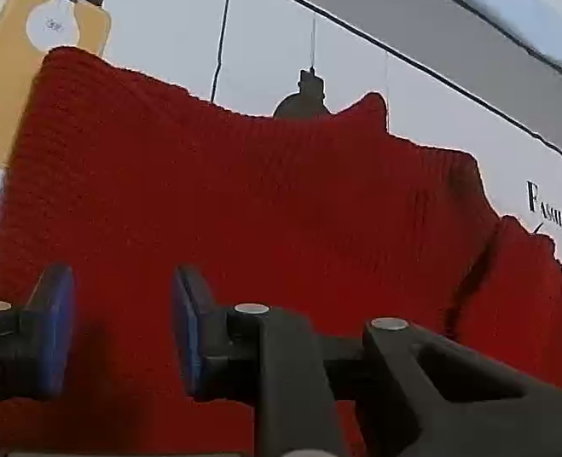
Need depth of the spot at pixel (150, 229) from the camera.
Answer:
28.1 centimeters
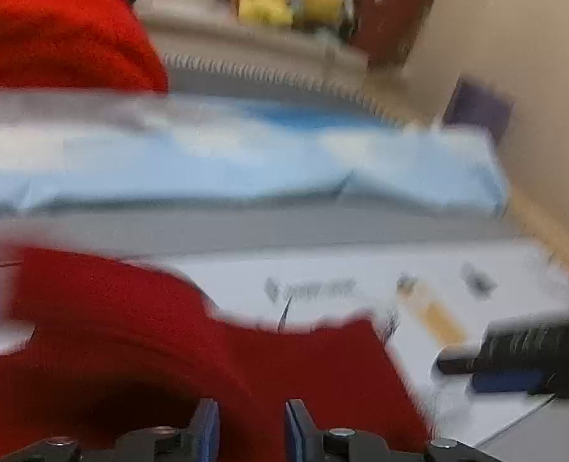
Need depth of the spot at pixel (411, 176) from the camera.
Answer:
88.8 centimeters
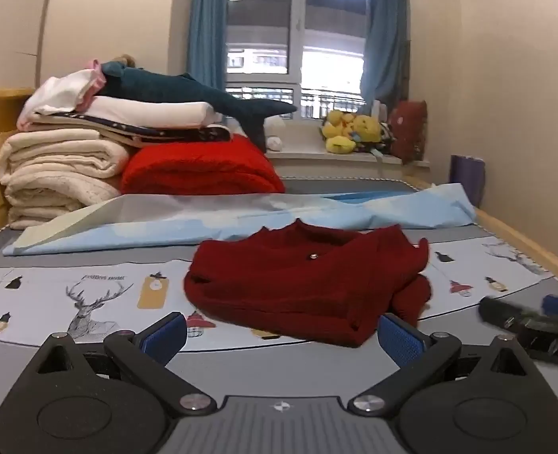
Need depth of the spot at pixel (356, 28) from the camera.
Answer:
203.2 centimeters
